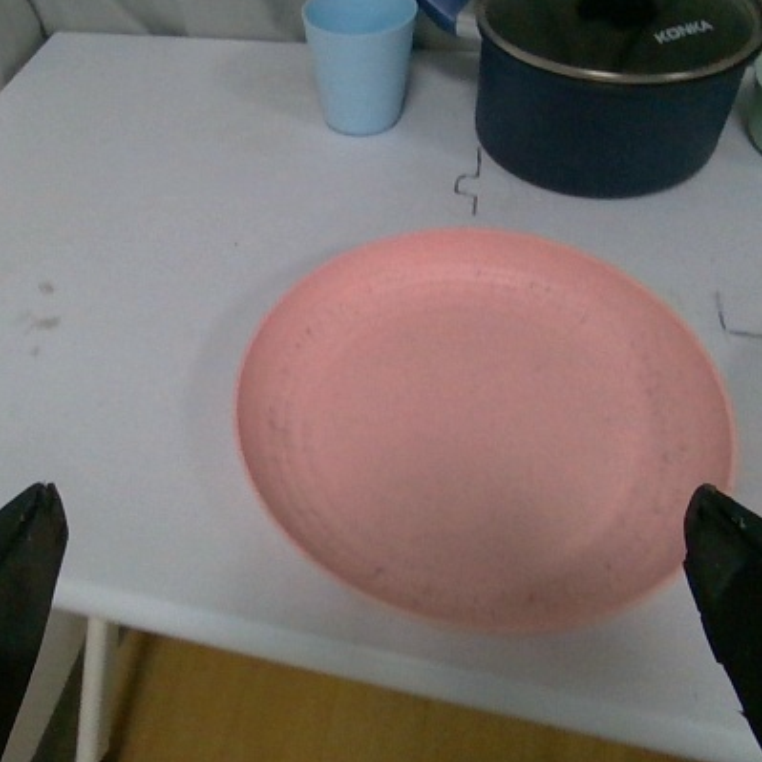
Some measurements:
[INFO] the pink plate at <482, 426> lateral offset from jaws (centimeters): 8.7 right
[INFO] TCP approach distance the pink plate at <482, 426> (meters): 0.227
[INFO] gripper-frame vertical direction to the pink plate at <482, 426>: down
